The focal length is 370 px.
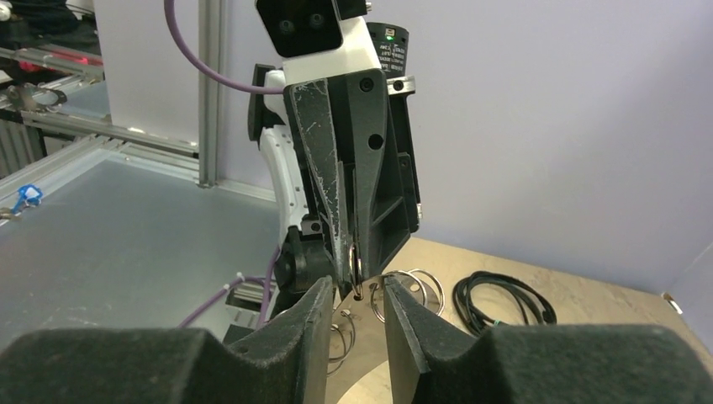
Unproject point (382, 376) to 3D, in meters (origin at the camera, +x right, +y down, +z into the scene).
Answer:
(0.026, 0.227, 0.487)

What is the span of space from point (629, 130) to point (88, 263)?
0.908m

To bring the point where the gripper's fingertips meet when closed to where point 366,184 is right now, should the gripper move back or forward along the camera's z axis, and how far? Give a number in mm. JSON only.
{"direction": "forward", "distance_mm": 32}

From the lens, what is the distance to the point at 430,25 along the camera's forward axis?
0.586 meters

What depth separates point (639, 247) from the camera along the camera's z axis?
772 millimetres

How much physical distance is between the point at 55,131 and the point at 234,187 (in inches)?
21.47

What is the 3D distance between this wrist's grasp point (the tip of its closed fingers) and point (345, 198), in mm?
45

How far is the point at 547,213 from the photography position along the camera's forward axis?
2.448 feet

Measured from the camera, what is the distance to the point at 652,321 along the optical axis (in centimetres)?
71.7

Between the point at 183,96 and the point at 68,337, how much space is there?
0.875m

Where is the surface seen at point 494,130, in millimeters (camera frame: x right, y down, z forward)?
(241, -140, 668)

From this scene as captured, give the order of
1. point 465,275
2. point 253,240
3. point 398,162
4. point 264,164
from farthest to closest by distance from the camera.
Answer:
1. point 264,164
2. point 465,275
3. point 253,240
4. point 398,162

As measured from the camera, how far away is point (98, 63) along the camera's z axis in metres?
1.229

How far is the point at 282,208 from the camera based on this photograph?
0.499 m

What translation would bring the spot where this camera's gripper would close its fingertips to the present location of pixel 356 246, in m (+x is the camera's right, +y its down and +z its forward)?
(-0.001, -0.008, 0.018)

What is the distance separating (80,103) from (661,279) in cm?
152.4

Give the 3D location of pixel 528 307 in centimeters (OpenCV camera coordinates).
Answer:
(29.9, 18.2, 65.6)

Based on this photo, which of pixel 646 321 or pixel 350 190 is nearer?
pixel 350 190

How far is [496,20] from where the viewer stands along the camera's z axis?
0.573 meters

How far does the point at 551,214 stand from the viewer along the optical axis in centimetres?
74.7

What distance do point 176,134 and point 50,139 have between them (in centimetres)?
40.1

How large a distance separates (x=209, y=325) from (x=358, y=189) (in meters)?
0.401

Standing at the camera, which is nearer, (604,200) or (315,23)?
(315,23)

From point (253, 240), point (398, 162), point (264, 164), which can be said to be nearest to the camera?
point (398, 162)

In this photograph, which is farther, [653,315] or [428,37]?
[653,315]

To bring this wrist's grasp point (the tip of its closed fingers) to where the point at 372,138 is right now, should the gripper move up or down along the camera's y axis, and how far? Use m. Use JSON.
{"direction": "up", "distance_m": 0.063}

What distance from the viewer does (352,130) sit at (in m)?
0.199
